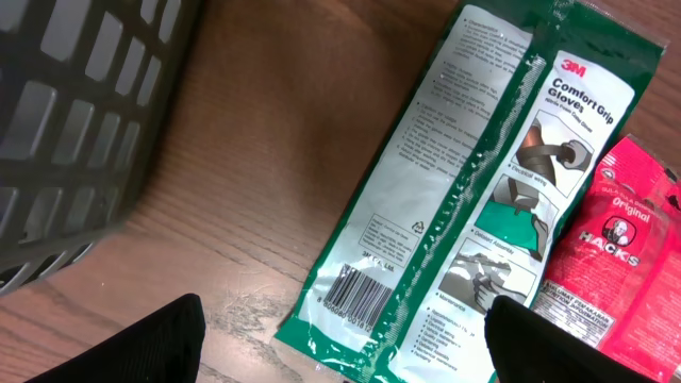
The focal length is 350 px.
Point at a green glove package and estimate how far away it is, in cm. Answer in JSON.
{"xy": [537, 73], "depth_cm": 22.2}
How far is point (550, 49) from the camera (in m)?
0.224
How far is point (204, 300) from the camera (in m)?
0.231
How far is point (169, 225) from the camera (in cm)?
23.0
